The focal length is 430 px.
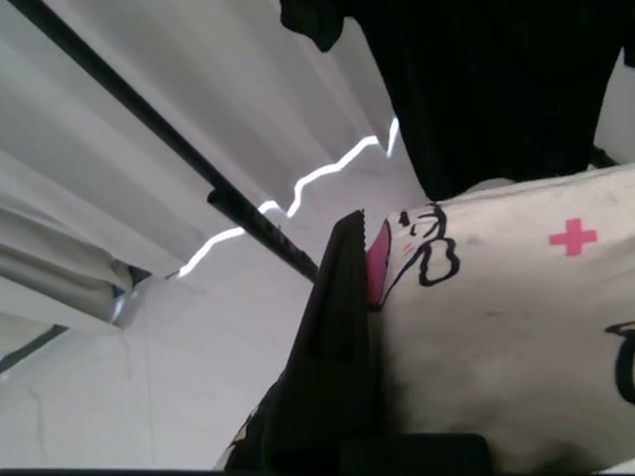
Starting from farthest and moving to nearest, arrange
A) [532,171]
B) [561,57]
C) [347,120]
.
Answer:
1. [347,120]
2. [532,171]
3. [561,57]

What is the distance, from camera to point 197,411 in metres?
1.338

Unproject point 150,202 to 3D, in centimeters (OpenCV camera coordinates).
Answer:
(-56.0, -11.7, 147.0)

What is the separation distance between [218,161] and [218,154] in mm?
45

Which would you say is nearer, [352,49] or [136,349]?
[352,49]

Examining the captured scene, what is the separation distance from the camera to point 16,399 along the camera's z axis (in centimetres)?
180.4

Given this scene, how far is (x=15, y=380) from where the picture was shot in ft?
6.134

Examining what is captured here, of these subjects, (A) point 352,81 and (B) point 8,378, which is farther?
(B) point 8,378

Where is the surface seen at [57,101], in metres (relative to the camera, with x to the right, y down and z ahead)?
(-0.663, -0.351, 1.123)

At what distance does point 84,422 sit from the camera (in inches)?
61.46

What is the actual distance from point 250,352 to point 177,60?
2.855 feet

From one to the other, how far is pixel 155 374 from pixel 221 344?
0.930ft

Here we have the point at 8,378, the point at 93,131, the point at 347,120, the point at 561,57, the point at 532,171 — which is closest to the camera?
the point at 561,57

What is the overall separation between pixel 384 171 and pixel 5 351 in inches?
65.40

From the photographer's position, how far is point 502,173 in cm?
76.1

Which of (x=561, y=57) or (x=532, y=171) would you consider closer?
(x=561, y=57)

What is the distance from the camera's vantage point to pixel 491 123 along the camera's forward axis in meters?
0.643

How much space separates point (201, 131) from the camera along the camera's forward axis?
1.283 metres

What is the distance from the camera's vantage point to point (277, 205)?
156.3cm

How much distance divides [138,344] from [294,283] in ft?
2.204

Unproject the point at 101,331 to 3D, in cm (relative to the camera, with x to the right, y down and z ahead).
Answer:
(-81.9, 35.6, 166.2)

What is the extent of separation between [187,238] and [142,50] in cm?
71.5

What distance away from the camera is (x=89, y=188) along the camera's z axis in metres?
1.324
